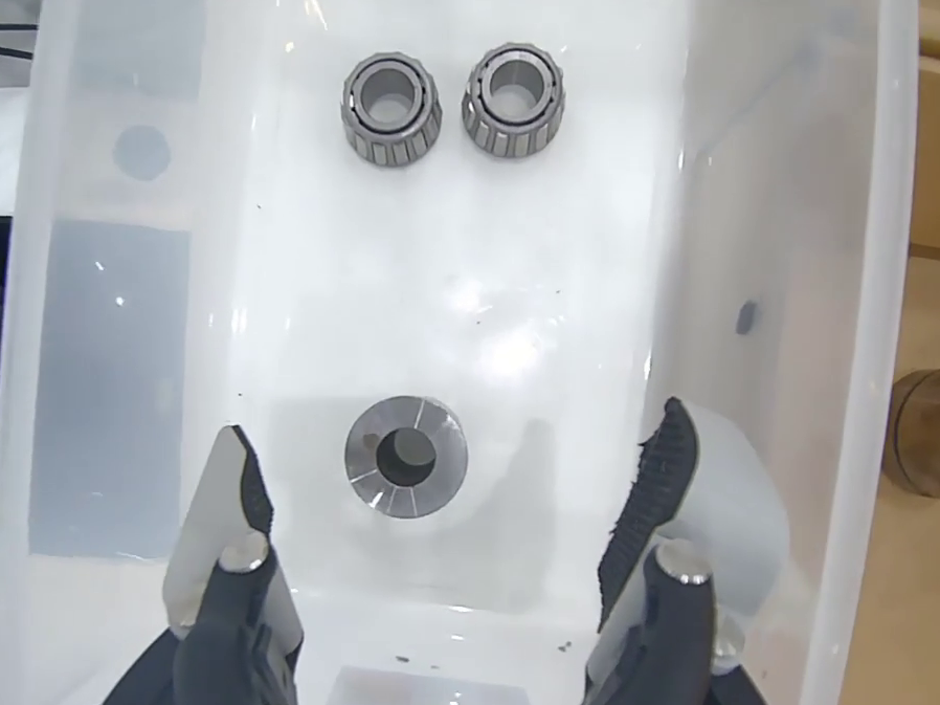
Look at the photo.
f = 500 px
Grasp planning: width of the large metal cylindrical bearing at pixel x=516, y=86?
3.7 cm

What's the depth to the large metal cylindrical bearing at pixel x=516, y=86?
18.5 cm

